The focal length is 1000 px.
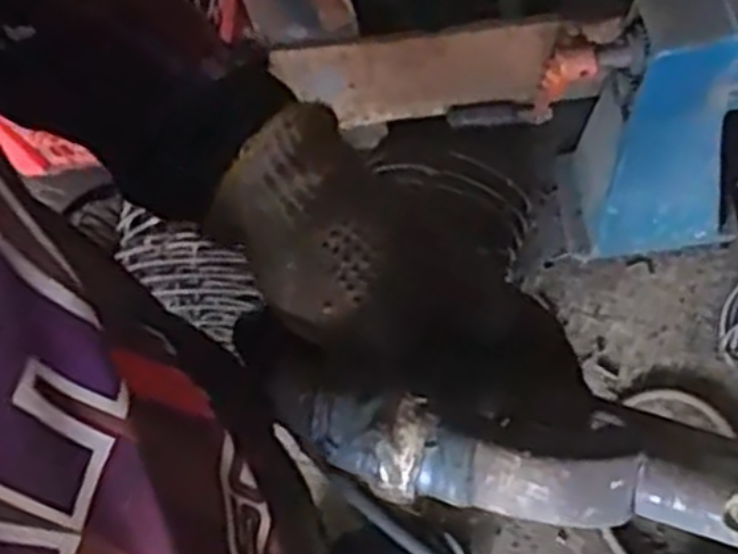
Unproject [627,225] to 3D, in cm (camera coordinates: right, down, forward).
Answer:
(34.8, -6.8, 130.9)

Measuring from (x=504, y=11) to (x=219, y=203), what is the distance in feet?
2.967

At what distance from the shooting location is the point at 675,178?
121.1 cm

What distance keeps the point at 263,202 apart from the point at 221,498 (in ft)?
0.356

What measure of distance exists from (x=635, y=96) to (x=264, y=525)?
2.813 ft

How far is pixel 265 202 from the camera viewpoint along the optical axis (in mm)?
366

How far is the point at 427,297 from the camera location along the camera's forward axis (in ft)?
1.170

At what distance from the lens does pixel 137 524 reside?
0.273 meters

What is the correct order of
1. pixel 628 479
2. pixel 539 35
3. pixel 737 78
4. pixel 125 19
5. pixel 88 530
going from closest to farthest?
pixel 88 530 < pixel 628 479 < pixel 125 19 < pixel 737 78 < pixel 539 35

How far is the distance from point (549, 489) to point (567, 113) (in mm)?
1128

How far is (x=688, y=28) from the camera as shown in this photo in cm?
99.2

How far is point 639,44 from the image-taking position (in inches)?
39.70

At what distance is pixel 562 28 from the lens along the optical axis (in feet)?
3.830

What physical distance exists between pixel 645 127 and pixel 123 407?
0.964m

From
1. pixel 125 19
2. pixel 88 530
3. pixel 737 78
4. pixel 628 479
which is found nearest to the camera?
pixel 88 530

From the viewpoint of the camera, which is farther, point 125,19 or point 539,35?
point 539,35

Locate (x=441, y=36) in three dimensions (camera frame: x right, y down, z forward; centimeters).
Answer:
(8.9, -29.3, 120.1)

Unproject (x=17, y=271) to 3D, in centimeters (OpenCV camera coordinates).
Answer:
(-8.1, -0.2, 25.1)

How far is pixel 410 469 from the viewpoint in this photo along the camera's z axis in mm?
308

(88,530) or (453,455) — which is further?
(453,455)

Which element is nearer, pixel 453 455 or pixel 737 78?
pixel 453 455

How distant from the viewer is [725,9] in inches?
38.38
